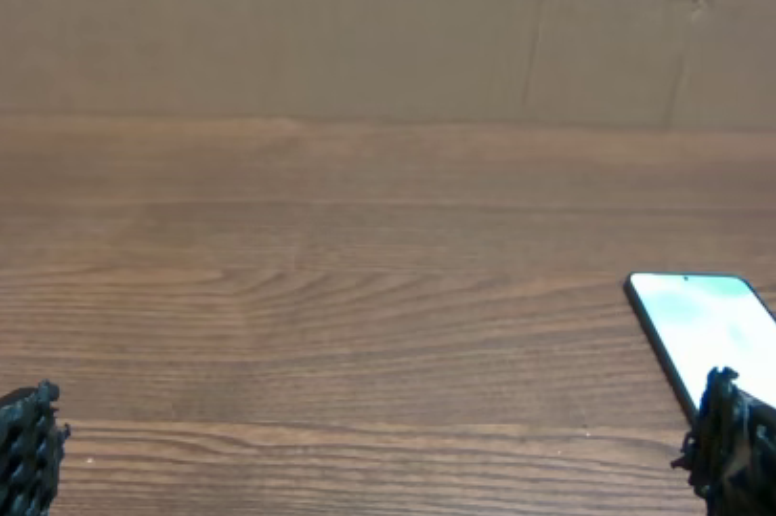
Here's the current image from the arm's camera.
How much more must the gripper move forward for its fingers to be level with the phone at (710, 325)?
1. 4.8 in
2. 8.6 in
2. 8.6 in
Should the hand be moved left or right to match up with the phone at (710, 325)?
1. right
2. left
1. right
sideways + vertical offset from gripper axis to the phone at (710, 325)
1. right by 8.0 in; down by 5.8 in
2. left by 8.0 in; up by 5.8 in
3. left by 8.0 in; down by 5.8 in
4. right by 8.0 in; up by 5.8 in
1. right by 8.0 in; down by 5.8 in
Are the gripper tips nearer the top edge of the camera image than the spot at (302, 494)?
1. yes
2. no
1. yes
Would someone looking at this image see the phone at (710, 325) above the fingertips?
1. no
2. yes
2. yes
